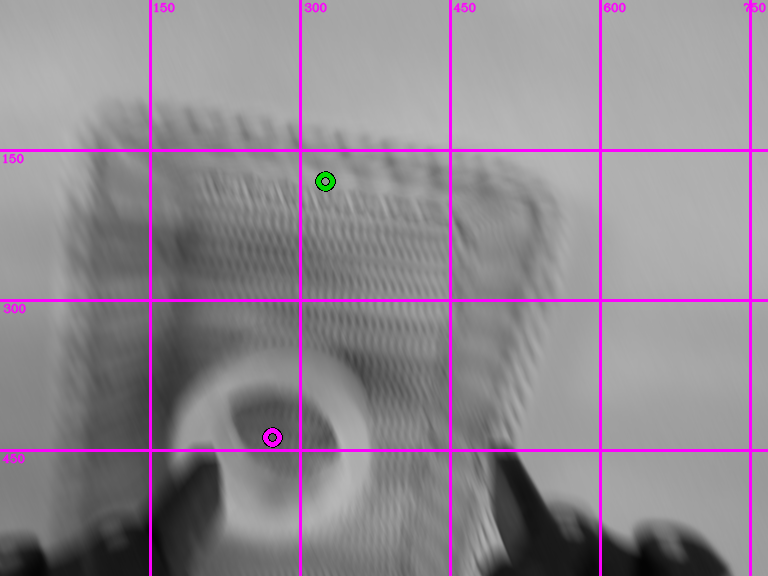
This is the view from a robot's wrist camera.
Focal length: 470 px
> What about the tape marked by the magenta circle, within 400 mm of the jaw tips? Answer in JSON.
{"result": true}
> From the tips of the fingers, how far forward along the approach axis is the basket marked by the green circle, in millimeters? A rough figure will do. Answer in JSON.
{"result_mm": 106}
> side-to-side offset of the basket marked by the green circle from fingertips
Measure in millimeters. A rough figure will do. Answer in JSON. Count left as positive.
{"left_mm": 22}
